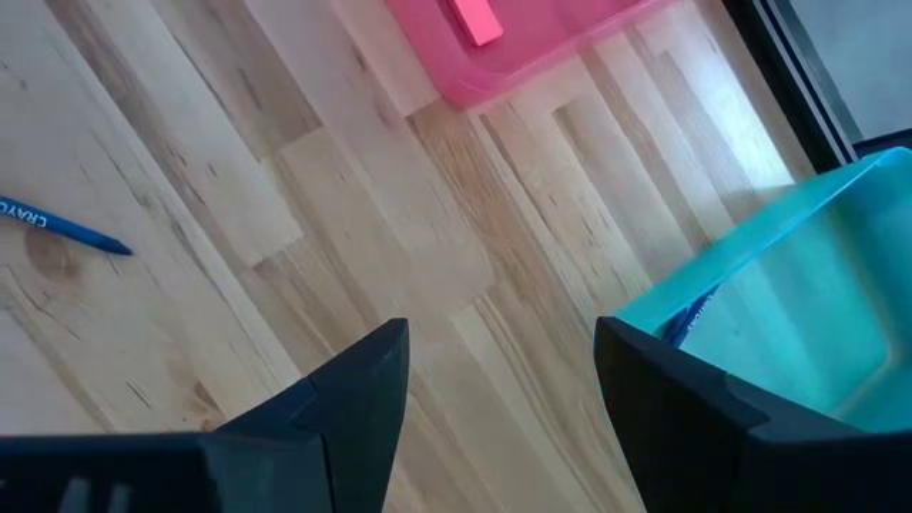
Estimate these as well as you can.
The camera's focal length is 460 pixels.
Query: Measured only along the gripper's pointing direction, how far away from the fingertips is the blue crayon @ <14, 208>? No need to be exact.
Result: 12 centimetres
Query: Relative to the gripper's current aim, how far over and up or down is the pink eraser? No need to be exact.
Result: 1 centimetre to the left / 9 centimetres up
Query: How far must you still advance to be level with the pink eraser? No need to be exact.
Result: 24 centimetres
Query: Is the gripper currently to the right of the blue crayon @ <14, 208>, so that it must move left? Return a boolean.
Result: true
